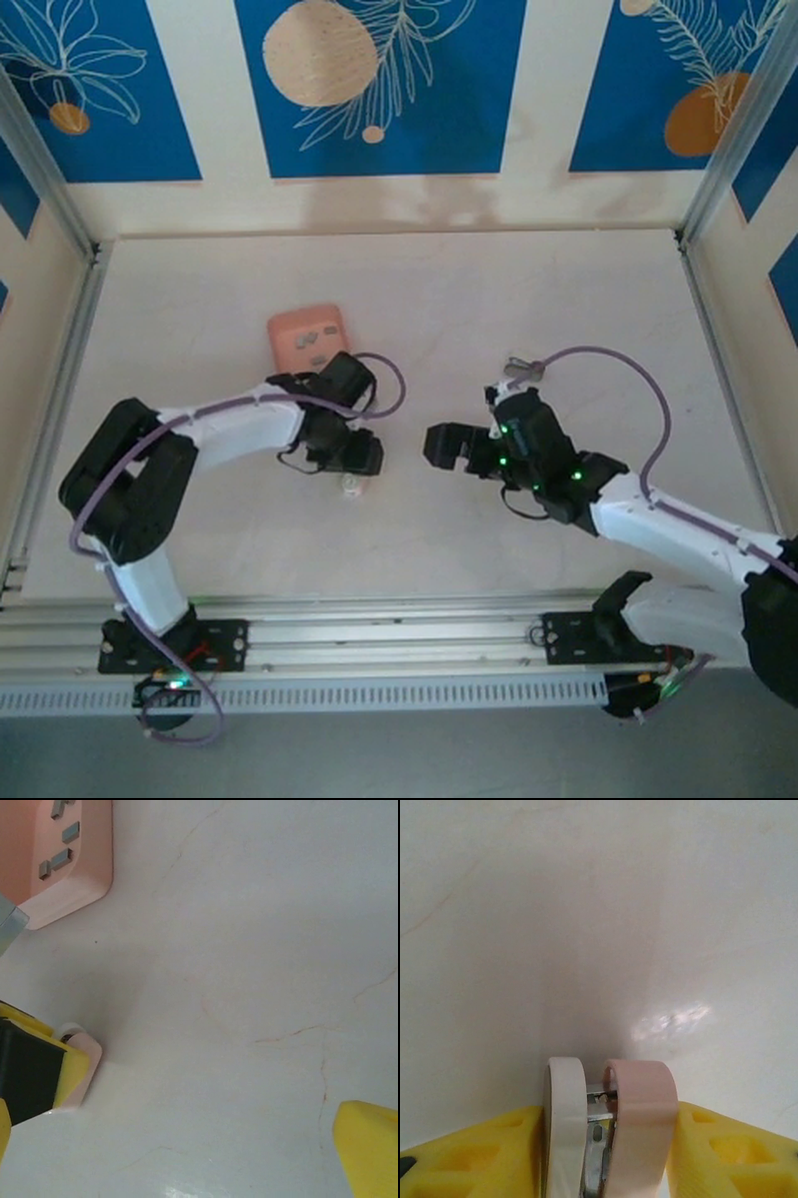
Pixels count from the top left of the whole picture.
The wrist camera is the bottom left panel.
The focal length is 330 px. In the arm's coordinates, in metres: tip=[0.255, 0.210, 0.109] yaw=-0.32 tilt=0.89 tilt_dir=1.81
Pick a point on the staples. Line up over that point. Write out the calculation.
Staples: at (65, 833)
Going straight down, the gripper lands at: (270, 1102)
Offset right in the picture ≈ -0.179 m
Offset up in the picture ≈ 0.247 m
Picture right, in the arm's axes = (cos(yaw), sin(yaw)) = (cos(-0.32), sin(-0.32)) = (0.949, -0.315)
Picture up, in the arm's axes = (-sin(yaw), cos(yaw)) = (0.315, 0.949)
Move = offset right × picture right + offset up × picture up = -0.179 × (0.949, -0.315) + 0.247 × (0.315, 0.949) = (-0.092, 0.291) m
Goal = tip + move = (0.255, 0.210) + (-0.092, 0.291) = (0.163, 0.501) m
Distance to move = √((-0.092)² + 0.291²) = 0.305 m
Lined up before the move (within 0.02 m)? 0.305 ≥ 0.02, so no
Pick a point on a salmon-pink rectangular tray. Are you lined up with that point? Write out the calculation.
Salmon-pink rectangular tray: at (94, 875)
Going straight down, the gripper lands at: (270, 1102)
Offset right in the picture ≈ -0.119 m
Offset up in the picture ≈ 0.168 m
Picture right, in the arm's axes = (cos(yaw), sin(yaw)) = (cos(-0.32), sin(-0.32)) = (0.949, -0.315)
Picture up, in the arm's axes = (-sin(yaw), cos(yaw)) = (0.315, 0.949)
Move = offset right × picture right + offset up × picture up = -0.119 × (0.949, -0.315) + 0.168 × (0.315, 0.949) = (-0.060, 0.197) m
Goal = tip + move = (0.255, 0.210) + (-0.060, 0.197) = (0.195, 0.407) m
Distance to move = √((-0.060)² + 0.197²) = 0.206 m
Lined up (within 0.02 m)? 0.206 ≥ 0.02, so no
